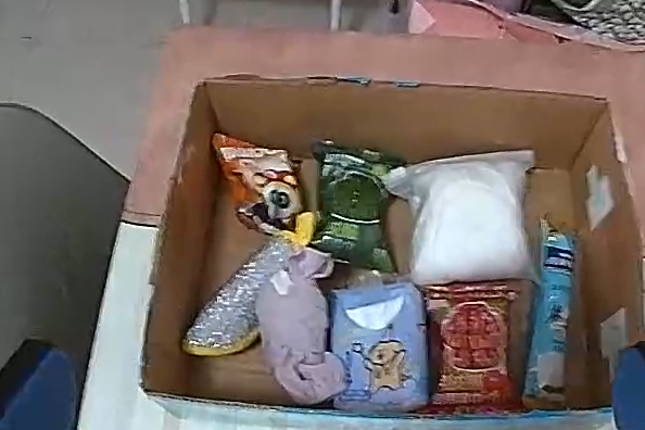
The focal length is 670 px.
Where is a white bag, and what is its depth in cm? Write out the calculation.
Position in the image: (467, 216)
Endpoints: (458, 155), (468, 281)
Apparent span = sqrt((468 - 458)^2 + (281 - 155)^2) = 126 px
Real span ≈ 10.5 cm
Depth = focal length * real span / apparent span = 670 * 10.5 / 126 = 55.8 cm
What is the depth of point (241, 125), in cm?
57.4
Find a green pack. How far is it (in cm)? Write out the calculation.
Position in the image: (356, 205)
Endpoints: (317, 205), (387, 208)
Apparent span = sqrt((387 - 317)^2 + (208 - 205)^2) = 70 px
Real span ≈ 5.7 cm
Depth = focal length * real span / apparent span = 670 * 5.7 / 70 = 54.6 cm
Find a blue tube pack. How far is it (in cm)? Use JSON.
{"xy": [552, 314], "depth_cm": 49.6}
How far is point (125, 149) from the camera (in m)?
1.492
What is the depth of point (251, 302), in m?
0.490
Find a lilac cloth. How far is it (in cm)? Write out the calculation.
Position in the image: (299, 336)
Endpoints: (290, 249), (305, 405)
Apparent span = sqrt((305 - 290)^2 + (405 - 249)^2) = 157 px
Real span ≈ 11.4 cm
Depth = focal length * real span / apparent span = 670 * 11.4 / 157 = 48.6 cm
